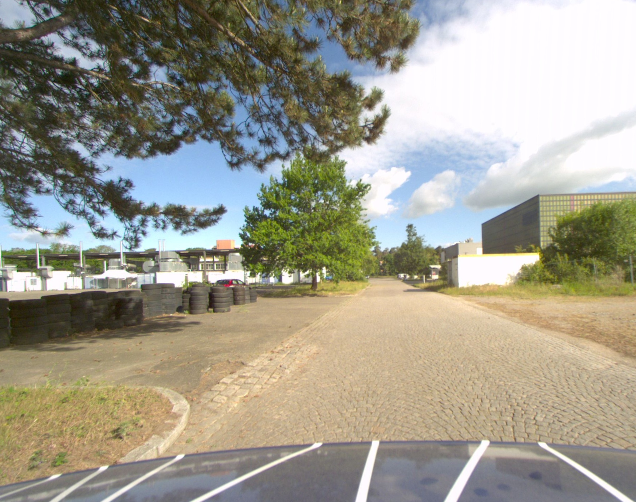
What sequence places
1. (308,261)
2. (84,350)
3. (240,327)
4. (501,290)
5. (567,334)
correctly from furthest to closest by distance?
(308,261) > (501,290) > (240,327) > (84,350) > (567,334)

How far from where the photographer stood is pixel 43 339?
945cm

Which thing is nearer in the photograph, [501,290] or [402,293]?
[501,290]

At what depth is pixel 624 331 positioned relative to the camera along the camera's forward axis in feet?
21.4

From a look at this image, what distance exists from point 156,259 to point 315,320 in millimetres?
70670

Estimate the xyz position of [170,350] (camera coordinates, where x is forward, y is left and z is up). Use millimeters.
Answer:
(8015, 3259, -2307)

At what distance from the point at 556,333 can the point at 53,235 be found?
10.0 meters

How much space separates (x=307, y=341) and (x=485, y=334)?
455cm

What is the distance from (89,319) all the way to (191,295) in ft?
18.1

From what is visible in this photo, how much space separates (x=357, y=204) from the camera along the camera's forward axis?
25.4m

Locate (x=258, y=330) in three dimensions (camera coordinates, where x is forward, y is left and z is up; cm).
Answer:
(1024, 172, -244)

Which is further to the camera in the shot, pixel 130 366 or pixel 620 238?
pixel 620 238

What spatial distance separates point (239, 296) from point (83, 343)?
9.65m

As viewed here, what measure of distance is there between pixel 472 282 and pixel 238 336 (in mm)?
19260

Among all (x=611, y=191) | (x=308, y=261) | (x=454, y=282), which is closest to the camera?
(x=308, y=261)

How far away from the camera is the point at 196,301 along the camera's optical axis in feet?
46.3

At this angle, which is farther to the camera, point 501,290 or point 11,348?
point 501,290

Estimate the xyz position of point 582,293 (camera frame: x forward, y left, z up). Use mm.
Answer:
(15339, -14481, -2250)

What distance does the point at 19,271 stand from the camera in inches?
3327

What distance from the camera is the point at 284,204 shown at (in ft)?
79.0

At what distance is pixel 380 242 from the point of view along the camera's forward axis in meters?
25.5

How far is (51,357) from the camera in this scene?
26.5 ft

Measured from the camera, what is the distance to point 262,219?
83.0 ft
